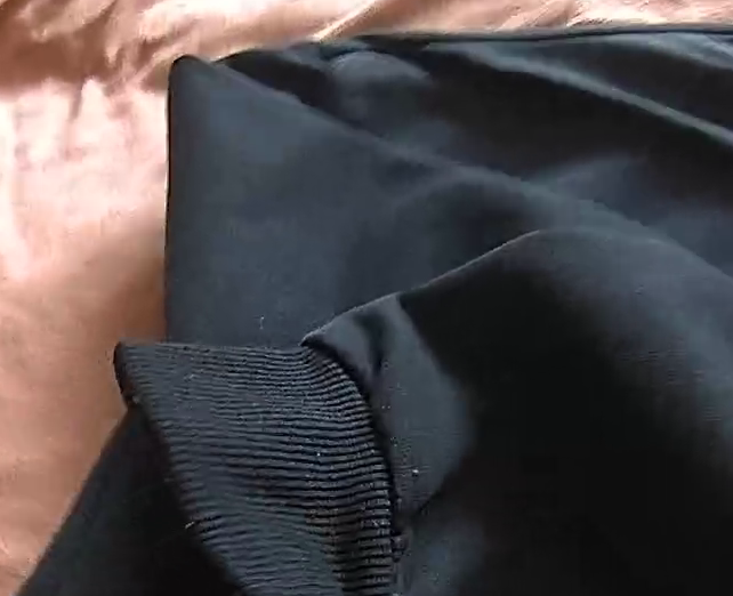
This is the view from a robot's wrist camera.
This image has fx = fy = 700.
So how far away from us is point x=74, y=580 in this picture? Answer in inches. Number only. 4.3
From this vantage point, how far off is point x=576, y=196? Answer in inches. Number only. 7.4
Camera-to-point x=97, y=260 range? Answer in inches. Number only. 8.6
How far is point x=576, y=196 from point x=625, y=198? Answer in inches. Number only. 0.6
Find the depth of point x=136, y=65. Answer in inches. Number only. 11.3
